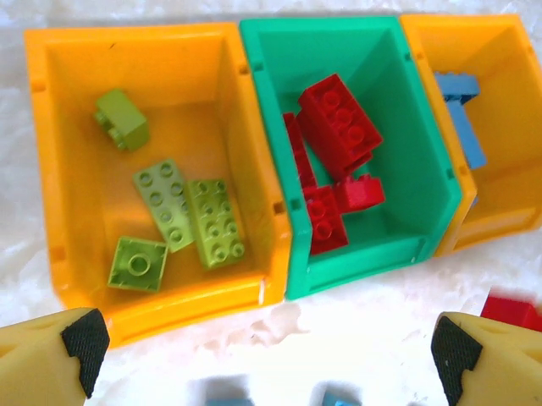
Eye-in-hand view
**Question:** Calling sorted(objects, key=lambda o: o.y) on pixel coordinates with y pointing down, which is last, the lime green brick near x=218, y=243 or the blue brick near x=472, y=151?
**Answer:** the lime green brick

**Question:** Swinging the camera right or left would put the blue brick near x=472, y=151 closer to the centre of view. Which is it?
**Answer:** right

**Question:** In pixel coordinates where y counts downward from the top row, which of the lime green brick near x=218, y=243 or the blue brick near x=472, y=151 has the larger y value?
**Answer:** the lime green brick

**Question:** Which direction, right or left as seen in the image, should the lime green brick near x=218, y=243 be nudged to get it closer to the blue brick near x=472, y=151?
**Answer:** right

